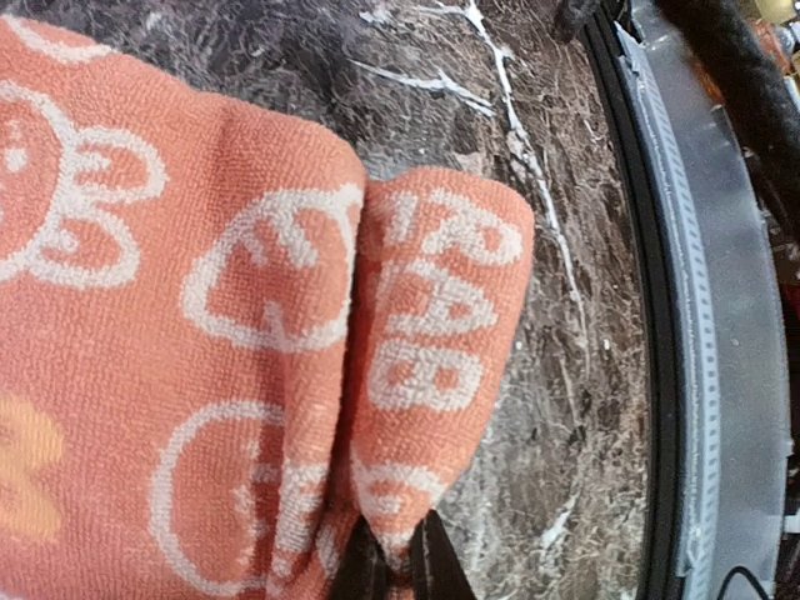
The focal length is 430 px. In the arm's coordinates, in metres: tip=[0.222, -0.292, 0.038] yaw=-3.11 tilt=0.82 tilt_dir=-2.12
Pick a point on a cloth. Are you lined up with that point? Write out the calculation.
Cloth: pixel (209, 411)
Spot straight below the gripper: (352, 507)
Error right in the picture ≈ -0.043 m
Error up in the picture ≈ 0.028 m
Picture right, in the arm's axes = (cos(yaw), sin(yaw)) = (cos(-3.11), sin(-3.11)) = (-1.000, -0.032)
Picture up, in the arm's axes = (-sin(yaw), cos(yaw)) = (0.032, -1.000)
Move = error right × picture right + error up × picture up = -0.043 × (-1.000, -0.032) + 0.028 × (0.032, -1.000) = (0.044, -0.027) m
Target = tip + move = (0.222, -0.292) + (0.044, -0.027) = (0.266, -0.319) m
Length of the move = √(0.044² + (-0.027)²) = 0.052 m
Lined up (within 0.02 m)? 0.052 ≥ 0.02, so no
